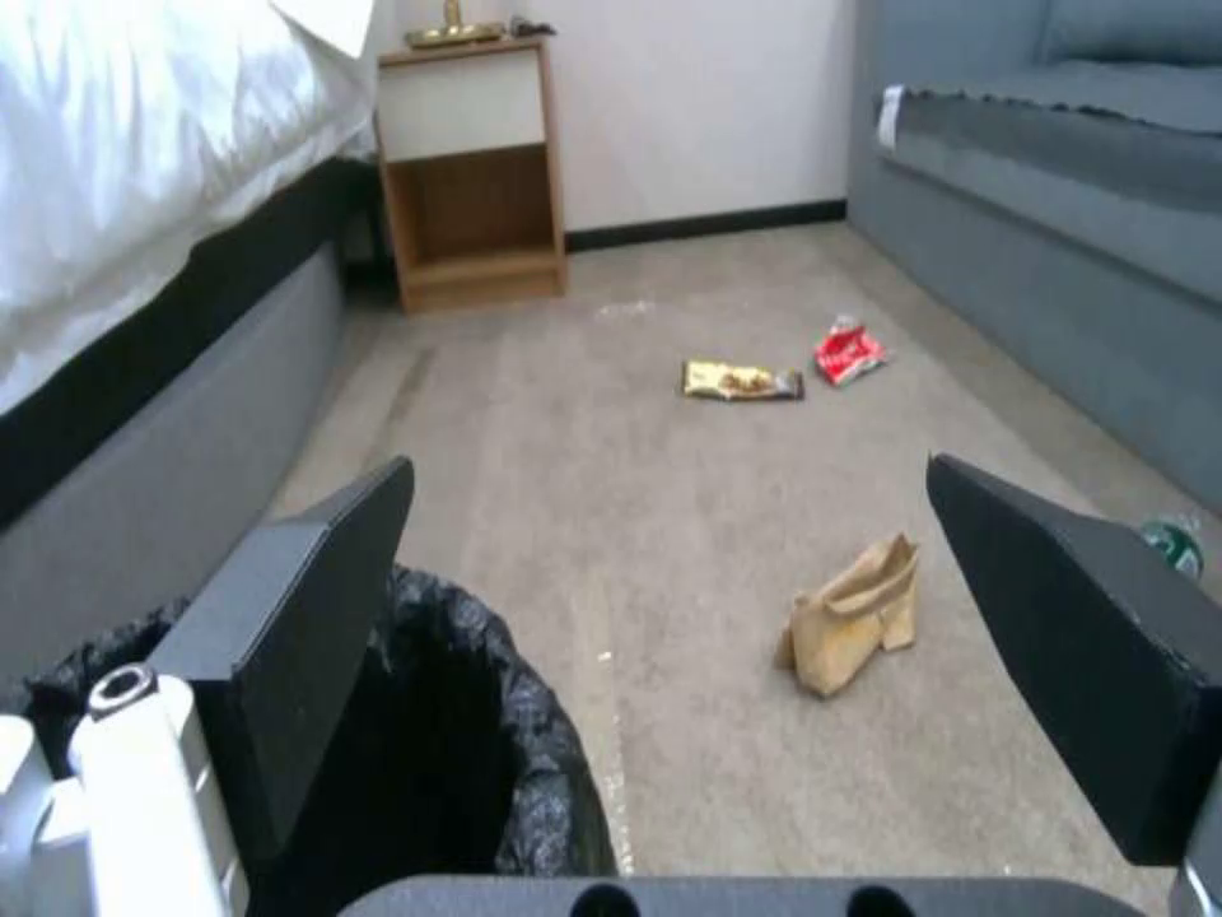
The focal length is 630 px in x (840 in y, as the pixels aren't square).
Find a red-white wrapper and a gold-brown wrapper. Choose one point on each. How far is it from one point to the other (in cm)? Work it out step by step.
Red-white wrapper: pixel (850, 350), depth ~ 109.6 cm
Gold-brown wrapper: pixel (741, 380), depth ~ 106.6 cm
Difference in the image plane ~ 20.4 cm
Depth difference = 109.6 - 106.6 = 3.0 cm
Straight-line distance = sqrt(difference in the image plane**2 + depth difference**2) = sqrt(20.4**2 + 3.0**2) = 20.6 cm
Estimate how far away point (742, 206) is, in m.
1.81
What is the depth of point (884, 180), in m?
1.48
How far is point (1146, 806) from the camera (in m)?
0.07
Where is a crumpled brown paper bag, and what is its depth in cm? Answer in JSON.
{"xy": [850, 617], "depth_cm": 59.6}
